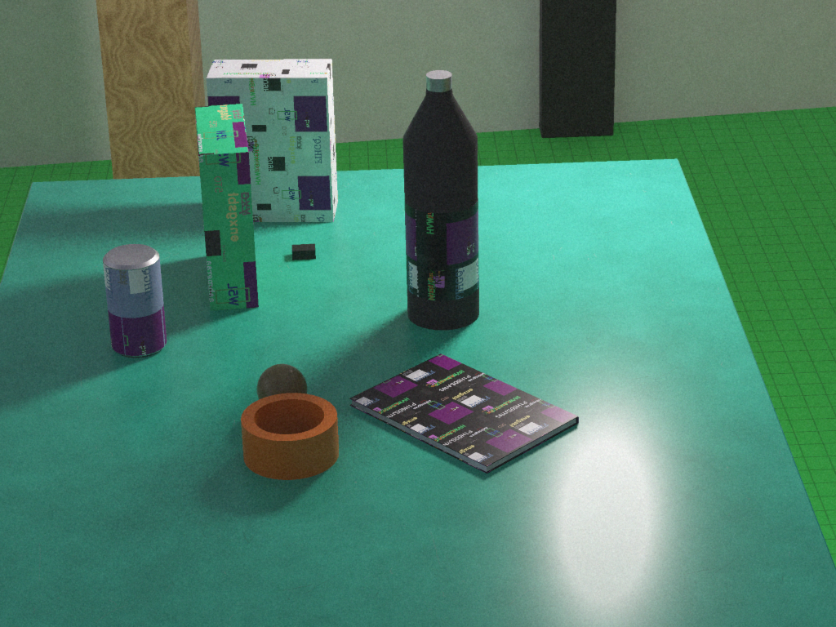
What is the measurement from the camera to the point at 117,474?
2.239 meters

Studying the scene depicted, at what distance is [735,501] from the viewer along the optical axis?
216.4cm

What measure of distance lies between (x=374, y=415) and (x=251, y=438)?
175 millimetres

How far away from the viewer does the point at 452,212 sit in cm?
245.1

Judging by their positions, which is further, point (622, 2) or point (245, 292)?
point (622, 2)

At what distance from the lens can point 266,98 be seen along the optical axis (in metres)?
2.728

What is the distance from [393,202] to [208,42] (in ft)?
7.800

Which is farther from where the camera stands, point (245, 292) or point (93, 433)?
point (245, 292)

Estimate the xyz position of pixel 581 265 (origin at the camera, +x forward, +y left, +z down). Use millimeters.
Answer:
(2670, -209, -61)

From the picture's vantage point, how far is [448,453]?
7.417ft

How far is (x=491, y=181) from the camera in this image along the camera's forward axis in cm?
291.5

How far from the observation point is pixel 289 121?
8.994ft

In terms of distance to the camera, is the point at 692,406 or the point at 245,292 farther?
the point at 245,292

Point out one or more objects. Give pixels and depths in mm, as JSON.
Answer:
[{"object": "bottle", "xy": [441, 211], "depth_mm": 2448}, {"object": "block", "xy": [304, 251], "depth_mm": 2699}]

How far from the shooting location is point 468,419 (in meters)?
2.309

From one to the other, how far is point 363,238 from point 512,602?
851 mm

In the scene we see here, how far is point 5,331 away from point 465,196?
1.929 feet

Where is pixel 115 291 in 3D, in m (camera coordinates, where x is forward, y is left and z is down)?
(2.435, 0.353, -0.026)
